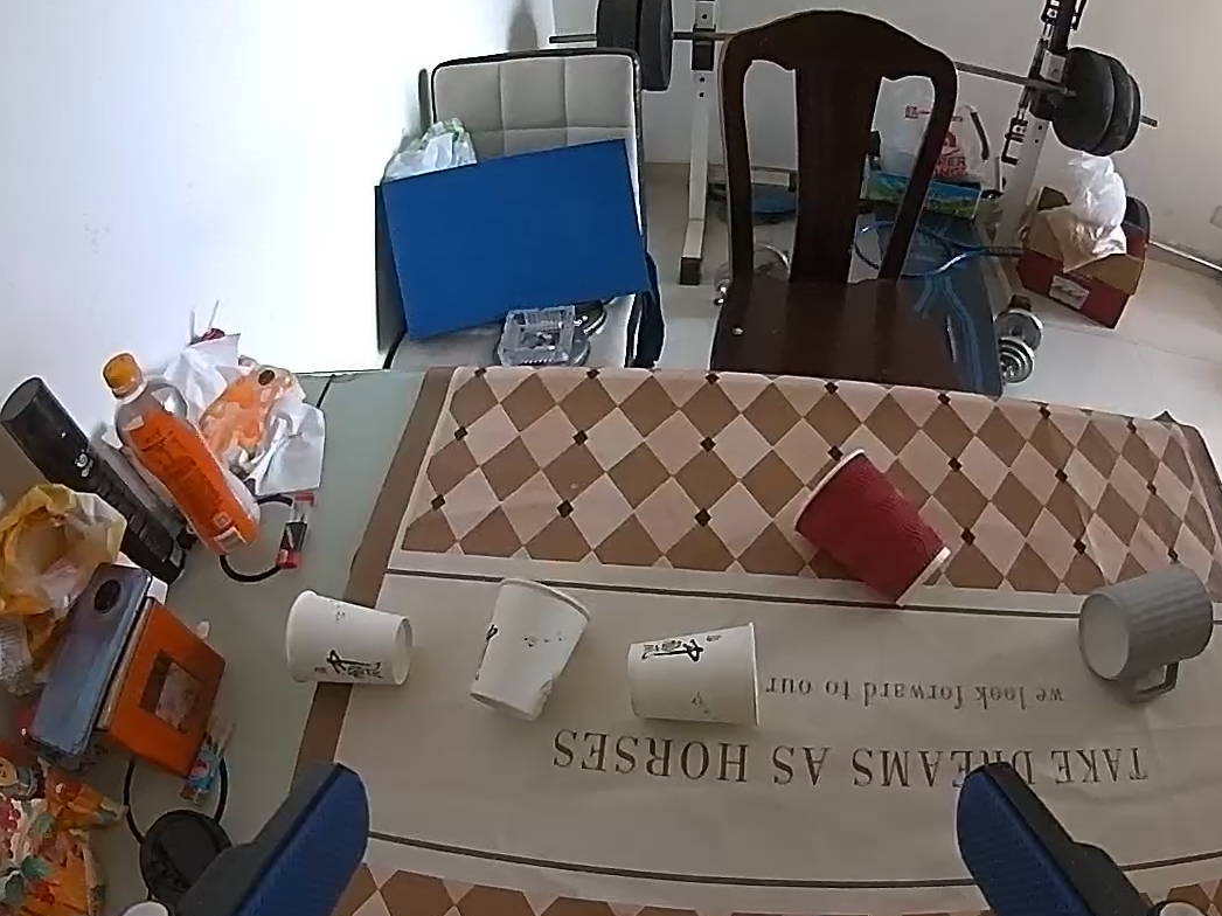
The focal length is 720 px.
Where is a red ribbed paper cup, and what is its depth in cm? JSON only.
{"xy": [858, 517], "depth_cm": 54.4}
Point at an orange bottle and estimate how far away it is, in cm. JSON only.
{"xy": [150, 421], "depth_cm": 46.9}
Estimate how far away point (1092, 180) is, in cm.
159.8
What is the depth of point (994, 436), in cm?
67.5
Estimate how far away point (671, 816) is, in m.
0.491
